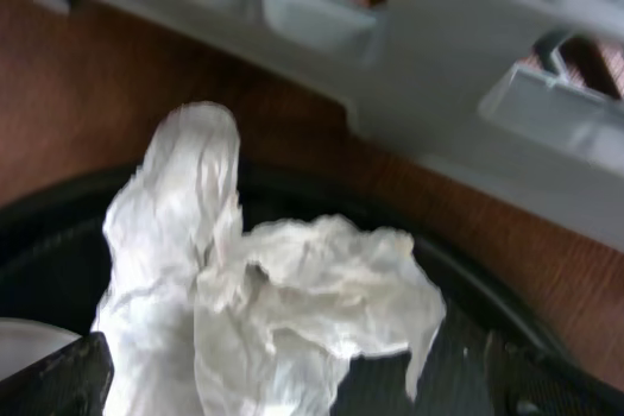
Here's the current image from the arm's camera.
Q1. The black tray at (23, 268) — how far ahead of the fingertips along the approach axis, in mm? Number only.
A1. 84

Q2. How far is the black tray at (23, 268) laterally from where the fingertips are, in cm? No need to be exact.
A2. left: 13

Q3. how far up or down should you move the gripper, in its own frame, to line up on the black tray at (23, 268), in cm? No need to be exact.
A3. down: 3

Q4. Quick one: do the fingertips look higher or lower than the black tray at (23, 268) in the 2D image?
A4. lower

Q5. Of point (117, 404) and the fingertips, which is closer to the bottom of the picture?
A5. point (117, 404)

